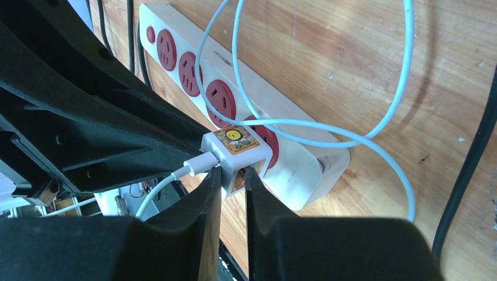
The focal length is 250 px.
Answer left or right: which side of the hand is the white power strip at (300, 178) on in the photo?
right
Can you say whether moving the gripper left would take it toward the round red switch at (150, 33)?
Yes
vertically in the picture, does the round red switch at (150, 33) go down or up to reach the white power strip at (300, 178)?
down
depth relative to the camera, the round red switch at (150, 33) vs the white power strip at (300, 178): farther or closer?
farther
